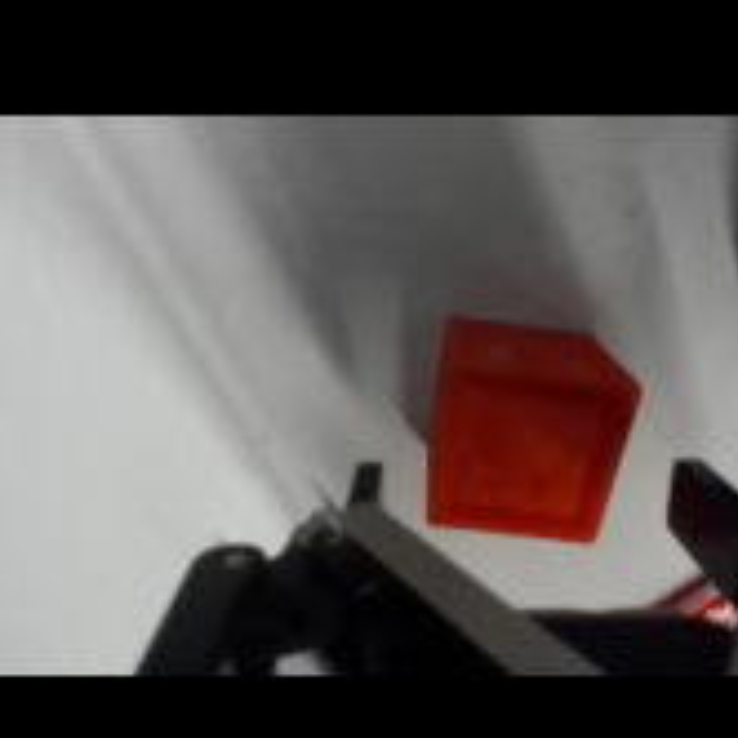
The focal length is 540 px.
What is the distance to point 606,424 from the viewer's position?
151 mm

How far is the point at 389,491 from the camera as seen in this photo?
222 millimetres

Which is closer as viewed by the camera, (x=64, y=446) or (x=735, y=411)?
(x=735, y=411)

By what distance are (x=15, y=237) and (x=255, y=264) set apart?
84 mm

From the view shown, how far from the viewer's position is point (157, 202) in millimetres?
196

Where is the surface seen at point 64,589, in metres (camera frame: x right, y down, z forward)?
(-0.139, 0.102, 0.256)

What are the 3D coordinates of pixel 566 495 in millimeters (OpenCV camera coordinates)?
(61, 39, 159)

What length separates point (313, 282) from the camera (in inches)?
7.80

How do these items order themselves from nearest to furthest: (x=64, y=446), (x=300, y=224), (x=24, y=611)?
1. (x=300, y=224)
2. (x=64, y=446)
3. (x=24, y=611)

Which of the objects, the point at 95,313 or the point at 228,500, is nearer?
the point at 95,313

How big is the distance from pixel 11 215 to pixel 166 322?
0.199 feet

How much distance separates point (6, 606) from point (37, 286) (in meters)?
0.159

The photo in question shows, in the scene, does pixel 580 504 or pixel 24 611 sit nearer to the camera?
pixel 580 504

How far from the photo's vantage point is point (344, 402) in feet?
0.693

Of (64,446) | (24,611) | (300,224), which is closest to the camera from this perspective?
(300,224)

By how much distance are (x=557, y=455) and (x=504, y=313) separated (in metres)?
0.060

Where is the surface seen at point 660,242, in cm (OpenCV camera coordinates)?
(10.1, -4.4, 18.0)

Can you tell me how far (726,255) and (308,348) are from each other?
0.152 metres

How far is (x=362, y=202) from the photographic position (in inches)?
7.39

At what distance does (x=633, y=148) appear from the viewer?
6.79 inches

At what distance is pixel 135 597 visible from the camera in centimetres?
25.4

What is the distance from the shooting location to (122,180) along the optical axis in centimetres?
19.4

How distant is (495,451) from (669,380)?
8.7 cm
